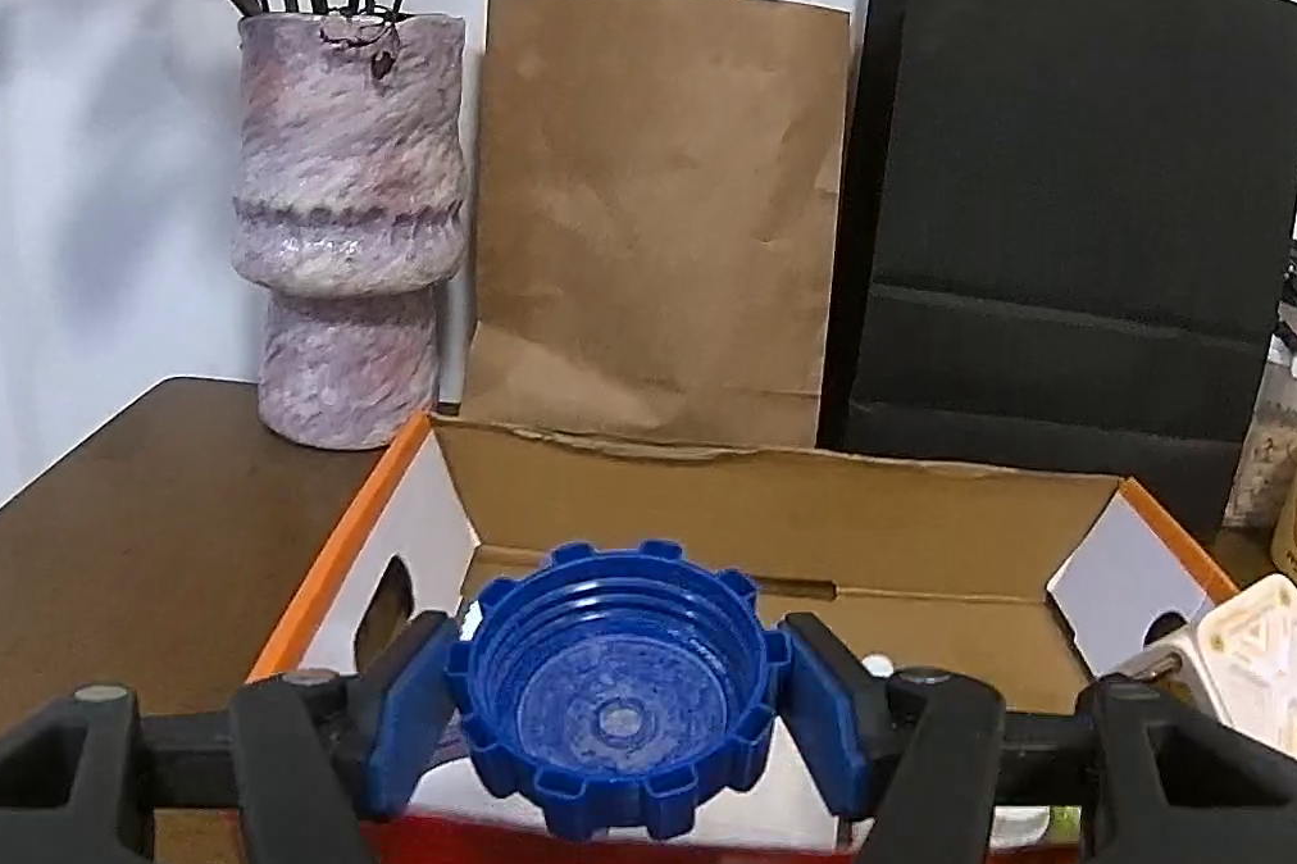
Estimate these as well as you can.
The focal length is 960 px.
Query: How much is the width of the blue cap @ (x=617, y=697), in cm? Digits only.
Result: 4.9
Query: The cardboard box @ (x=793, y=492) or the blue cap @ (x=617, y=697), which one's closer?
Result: blue cap
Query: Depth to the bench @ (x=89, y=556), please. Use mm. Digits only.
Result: 399
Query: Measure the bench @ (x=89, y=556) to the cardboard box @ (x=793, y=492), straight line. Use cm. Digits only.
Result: 33.0
